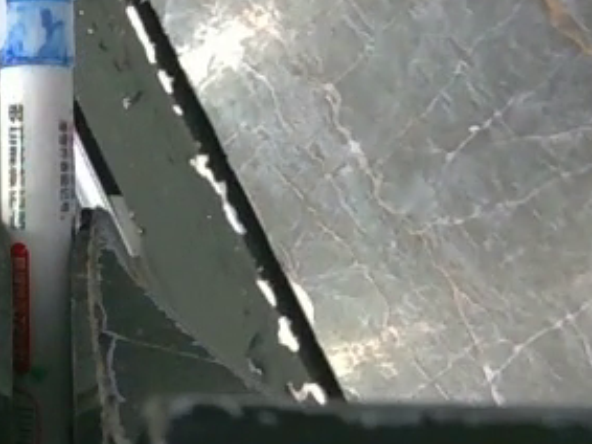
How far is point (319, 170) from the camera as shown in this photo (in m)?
0.224

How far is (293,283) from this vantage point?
240 millimetres

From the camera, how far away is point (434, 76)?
0.650 ft

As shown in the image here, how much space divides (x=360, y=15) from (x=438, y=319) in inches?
2.73

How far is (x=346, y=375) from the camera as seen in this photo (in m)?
0.239

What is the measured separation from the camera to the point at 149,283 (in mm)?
276

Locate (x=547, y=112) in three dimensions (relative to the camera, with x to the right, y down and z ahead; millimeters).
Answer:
(46, -21, 187)

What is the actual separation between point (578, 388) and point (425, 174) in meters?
0.051

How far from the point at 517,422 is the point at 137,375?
49 millimetres

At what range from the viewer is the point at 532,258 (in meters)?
0.199

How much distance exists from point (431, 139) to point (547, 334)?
0.045 metres

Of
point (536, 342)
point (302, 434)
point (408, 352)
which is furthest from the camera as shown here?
point (408, 352)

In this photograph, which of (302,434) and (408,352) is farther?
(408,352)

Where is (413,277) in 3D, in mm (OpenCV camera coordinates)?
(24, 12, 218)

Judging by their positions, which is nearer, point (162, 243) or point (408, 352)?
point (408, 352)

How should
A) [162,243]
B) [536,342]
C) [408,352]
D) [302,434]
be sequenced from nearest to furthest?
[302,434] < [536,342] < [408,352] < [162,243]

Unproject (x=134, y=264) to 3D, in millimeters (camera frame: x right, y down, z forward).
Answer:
(-49, 13, 276)

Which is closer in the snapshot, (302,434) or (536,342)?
(302,434)

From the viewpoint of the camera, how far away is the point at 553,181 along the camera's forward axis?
0.191m

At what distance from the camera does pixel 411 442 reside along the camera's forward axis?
0.036 m

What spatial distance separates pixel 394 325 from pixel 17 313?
0.138m

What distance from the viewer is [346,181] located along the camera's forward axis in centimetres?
22.0
